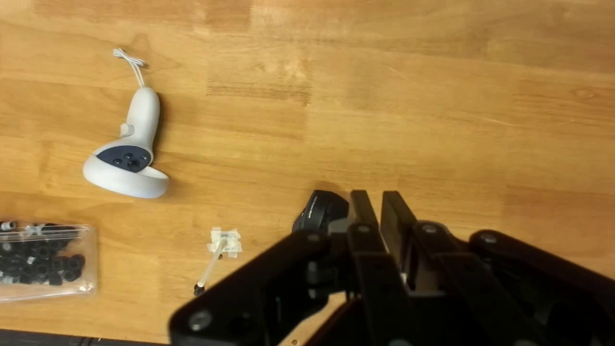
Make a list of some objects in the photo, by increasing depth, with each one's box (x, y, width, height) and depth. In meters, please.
1. white VR controller: [83, 87, 86, 111]; 0.456 m
2. black computer mouse: [292, 190, 57, 42]; 0.472 m
3. small black plastic part: [25, 240, 22, 12]; 0.494 m
4. small black plastic part: [16, 243, 18, 16]; 0.494 m
5. small black plastic part: [48, 239, 18, 13]; 0.495 m
6. small black plastic part: [33, 246, 21, 13]; 0.495 m
7. clear plastic box: [0, 222, 98, 80]; 0.496 m
8. small black plastic part: [35, 262, 16, 15]; 0.496 m
9. small black plastic part: [51, 256, 18, 16]; 0.497 m
10. small black plastic part: [48, 272, 15, 14]; 0.498 m
11. small black plastic part: [63, 270, 19, 12]; 0.499 m
12. small black plastic part: [68, 254, 18, 16]; 0.500 m

